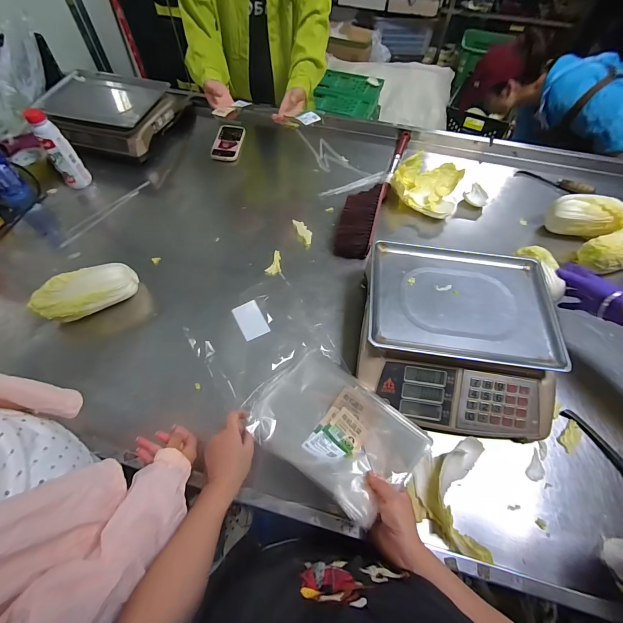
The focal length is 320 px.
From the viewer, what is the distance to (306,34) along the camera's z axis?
2.746 feet

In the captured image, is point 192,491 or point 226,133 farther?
point 226,133

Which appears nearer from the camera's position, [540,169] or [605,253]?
[605,253]

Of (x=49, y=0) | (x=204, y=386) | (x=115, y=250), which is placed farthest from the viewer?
(x=49, y=0)

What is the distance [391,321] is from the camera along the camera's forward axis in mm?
577

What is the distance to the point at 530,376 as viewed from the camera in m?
0.568

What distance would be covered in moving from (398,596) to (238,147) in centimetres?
105.7

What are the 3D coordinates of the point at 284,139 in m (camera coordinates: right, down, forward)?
(-0.097, -0.599, 1.121)

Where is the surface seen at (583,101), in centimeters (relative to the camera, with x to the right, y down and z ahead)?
(91.0, -70.4, 110.3)

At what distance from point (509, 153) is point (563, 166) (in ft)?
0.494

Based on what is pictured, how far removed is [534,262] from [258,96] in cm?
92.3

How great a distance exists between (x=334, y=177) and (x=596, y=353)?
75.1cm

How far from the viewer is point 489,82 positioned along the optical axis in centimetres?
128.7

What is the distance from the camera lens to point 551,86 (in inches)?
45.94

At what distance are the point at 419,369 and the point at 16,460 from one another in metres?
0.557

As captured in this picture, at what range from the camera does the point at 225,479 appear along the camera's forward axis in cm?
45.5

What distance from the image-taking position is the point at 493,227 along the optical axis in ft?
2.857

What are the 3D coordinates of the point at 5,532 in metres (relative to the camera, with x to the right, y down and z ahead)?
(-0.253, 0.183, 0.261)

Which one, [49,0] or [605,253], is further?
[49,0]

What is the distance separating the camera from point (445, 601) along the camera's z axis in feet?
0.999

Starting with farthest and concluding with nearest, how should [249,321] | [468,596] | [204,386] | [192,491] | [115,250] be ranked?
[115,250]
[249,321]
[204,386]
[192,491]
[468,596]

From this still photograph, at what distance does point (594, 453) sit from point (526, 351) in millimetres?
223

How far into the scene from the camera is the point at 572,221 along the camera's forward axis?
2.616ft
